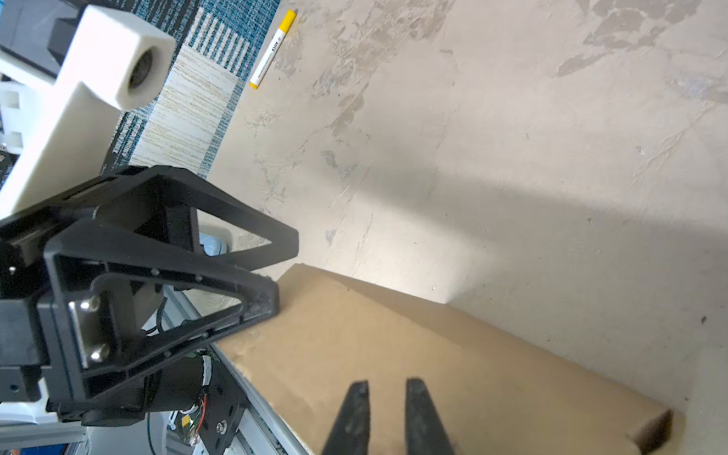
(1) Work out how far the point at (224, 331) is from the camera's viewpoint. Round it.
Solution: 17 cm
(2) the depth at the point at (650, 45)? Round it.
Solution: 24 cm
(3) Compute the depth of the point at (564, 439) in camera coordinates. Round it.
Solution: 10 cm
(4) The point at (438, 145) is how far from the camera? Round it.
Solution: 35 cm
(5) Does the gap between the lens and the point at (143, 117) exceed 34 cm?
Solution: yep
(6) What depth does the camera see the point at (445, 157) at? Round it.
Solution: 34 cm
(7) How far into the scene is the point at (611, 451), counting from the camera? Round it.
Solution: 9 cm
